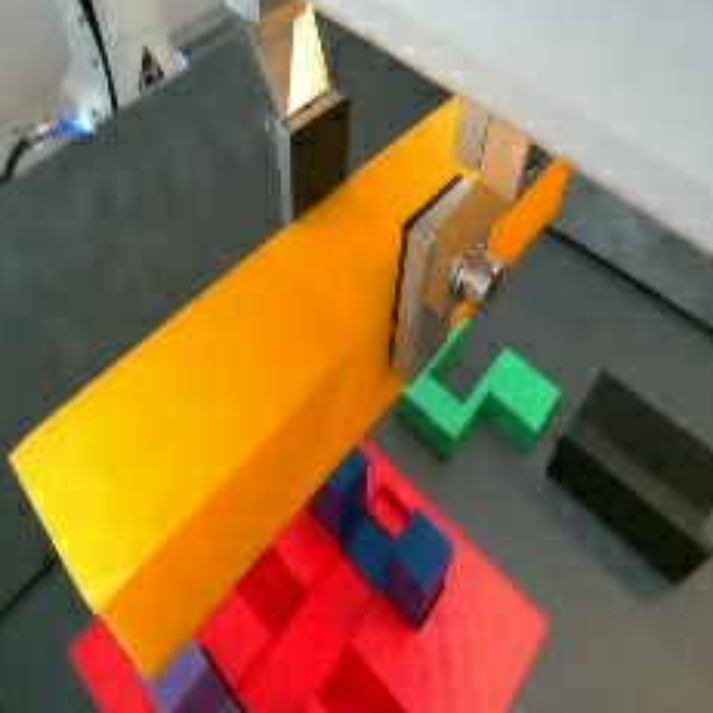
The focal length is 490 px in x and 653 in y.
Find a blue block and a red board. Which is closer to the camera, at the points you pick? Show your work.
Blue block: at (341, 501), depth ~ 31.8 cm
Red board: at (341, 686), depth ~ 35.0 cm
Depths: 31.8 < 35.0
Closer: blue block
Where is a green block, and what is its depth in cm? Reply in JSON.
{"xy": [517, 399], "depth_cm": 43.9}
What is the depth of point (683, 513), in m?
0.411
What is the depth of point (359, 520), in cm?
36.8
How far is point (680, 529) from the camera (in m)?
0.359
